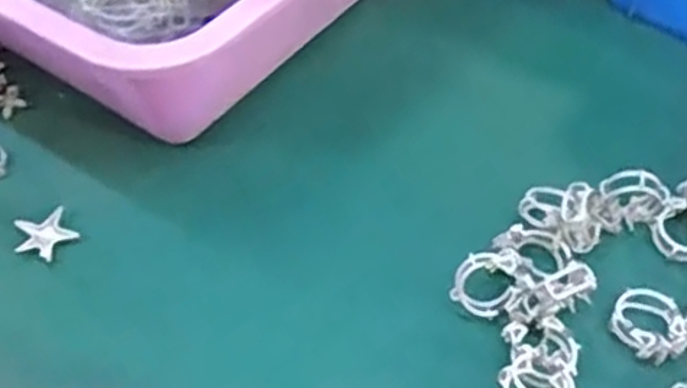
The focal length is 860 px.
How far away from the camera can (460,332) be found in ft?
1.133

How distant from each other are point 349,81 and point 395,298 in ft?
0.408

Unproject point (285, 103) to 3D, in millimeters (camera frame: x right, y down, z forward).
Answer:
(-28, -44, 422)

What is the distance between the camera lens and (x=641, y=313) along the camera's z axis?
34.1cm

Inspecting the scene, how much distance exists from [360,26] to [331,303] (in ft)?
0.549

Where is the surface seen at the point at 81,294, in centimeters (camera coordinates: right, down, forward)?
(-10.4, 4.0, 35.0)

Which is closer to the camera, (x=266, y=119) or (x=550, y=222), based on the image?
(x=550, y=222)

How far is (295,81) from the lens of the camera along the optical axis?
1.423 feet

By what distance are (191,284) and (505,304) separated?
0.128 meters

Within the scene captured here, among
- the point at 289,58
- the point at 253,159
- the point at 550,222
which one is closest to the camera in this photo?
the point at 550,222

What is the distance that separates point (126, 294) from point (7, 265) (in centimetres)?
4.8

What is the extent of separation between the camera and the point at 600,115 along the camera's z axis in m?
0.431

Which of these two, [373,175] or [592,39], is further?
[592,39]

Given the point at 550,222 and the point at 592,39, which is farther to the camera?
the point at 592,39

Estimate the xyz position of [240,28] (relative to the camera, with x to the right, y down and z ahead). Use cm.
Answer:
(-3.9, -6.3, 33.3)

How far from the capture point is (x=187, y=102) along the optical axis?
0.357m

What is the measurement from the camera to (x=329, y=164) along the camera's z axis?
0.401 m

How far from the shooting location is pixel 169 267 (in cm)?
36.3

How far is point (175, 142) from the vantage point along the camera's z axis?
390 millimetres

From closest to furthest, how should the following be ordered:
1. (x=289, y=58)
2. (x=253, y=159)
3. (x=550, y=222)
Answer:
(x=550, y=222) < (x=253, y=159) < (x=289, y=58)

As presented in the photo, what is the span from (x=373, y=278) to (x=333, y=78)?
0.116m

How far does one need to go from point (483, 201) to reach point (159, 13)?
166 millimetres

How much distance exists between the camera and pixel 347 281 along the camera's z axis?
0.365 m
